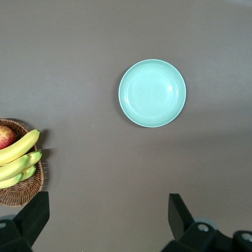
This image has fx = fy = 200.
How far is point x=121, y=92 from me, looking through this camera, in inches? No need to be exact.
24 in
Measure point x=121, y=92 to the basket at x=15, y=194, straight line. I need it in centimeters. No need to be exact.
47 cm
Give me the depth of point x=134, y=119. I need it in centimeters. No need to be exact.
62 cm
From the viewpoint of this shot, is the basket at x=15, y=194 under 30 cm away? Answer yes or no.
no
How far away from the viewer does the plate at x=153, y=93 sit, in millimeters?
620 mm
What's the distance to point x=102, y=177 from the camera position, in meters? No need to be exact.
0.65 m
